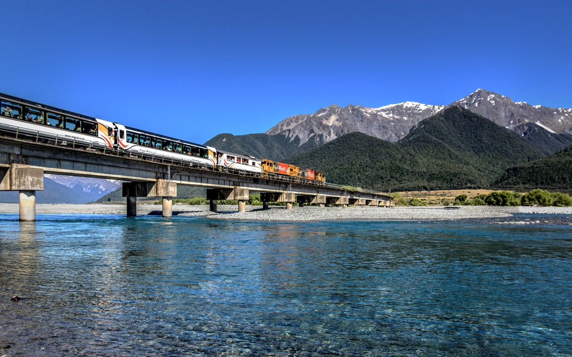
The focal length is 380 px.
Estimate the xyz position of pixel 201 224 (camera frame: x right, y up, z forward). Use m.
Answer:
(-10.15, -5.49, 46.12)

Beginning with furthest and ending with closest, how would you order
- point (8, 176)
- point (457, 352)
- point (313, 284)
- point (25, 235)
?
point (8, 176), point (25, 235), point (313, 284), point (457, 352)

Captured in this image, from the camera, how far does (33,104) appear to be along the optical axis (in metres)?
37.7

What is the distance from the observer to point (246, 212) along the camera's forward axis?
72688 mm

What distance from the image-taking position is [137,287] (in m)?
12.2

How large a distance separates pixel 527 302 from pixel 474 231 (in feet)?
85.3

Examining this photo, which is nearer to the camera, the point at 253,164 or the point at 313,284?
the point at 313,284

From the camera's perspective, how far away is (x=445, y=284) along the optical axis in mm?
13047

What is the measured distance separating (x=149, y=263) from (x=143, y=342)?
9898 millimetres

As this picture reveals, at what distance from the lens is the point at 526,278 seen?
1398 cm

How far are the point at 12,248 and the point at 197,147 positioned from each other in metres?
43.7

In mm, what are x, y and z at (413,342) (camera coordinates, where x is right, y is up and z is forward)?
(2555, -3280, 7707)

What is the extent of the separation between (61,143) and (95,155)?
13.1ft

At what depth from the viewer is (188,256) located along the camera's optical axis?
19156mm

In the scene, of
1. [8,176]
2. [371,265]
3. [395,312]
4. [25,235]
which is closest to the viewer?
[395,312]

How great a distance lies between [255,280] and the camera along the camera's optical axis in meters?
13.6

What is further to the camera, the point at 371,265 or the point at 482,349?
the point at 371,265

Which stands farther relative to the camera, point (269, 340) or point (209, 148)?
point (209, 148)

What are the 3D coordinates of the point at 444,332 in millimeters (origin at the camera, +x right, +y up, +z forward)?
(3425, -3319, 8297)

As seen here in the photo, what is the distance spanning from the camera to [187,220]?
53.6 meters

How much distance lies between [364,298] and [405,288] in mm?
1995

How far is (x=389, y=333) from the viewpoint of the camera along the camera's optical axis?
8.20 m

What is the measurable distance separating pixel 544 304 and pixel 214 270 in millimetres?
10997
